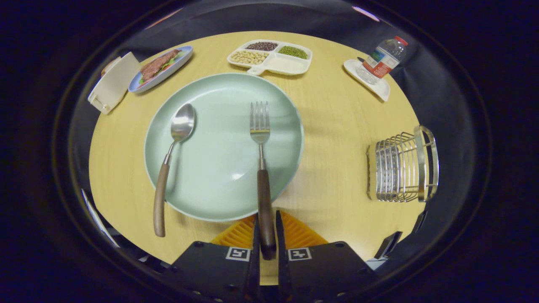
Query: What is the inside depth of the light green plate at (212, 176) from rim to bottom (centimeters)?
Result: 2
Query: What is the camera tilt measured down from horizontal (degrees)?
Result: 77
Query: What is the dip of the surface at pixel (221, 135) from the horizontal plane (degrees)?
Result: 2
